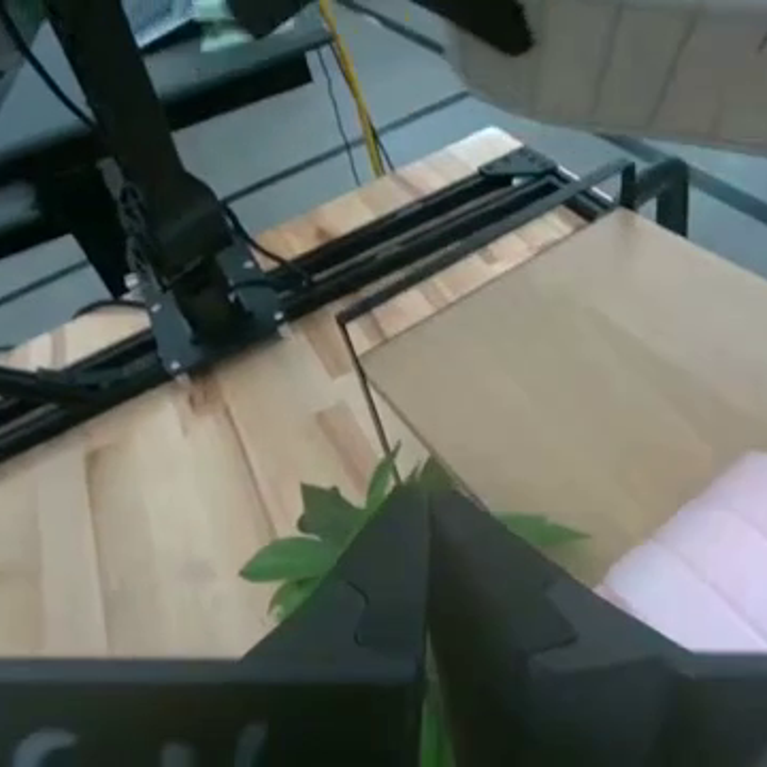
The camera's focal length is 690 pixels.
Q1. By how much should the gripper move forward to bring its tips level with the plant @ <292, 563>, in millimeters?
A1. 131 mm.

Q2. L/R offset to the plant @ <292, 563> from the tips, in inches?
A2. Left by 1.5 in.

